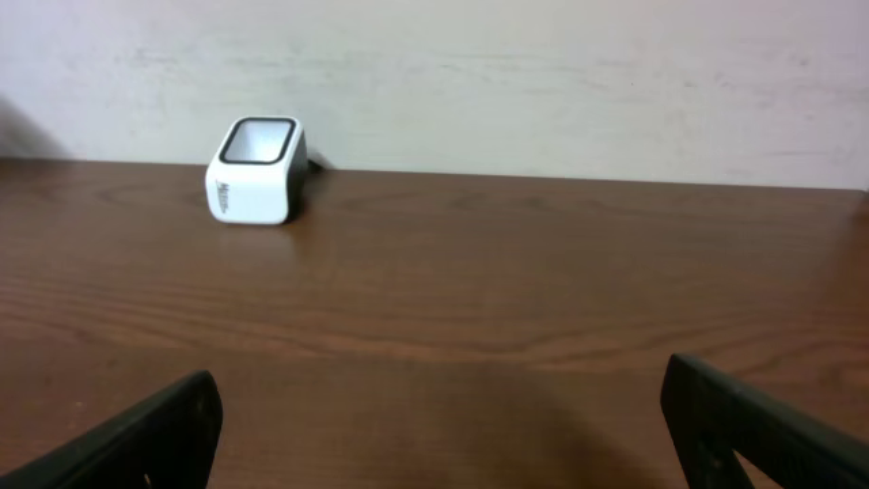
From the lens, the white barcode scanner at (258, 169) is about 46 centimeters away.
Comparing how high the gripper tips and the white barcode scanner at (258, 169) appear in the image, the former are lower.
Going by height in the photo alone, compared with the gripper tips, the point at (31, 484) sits lower.
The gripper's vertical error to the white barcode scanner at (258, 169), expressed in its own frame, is 5 centimeters down.
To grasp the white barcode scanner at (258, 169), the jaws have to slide left.
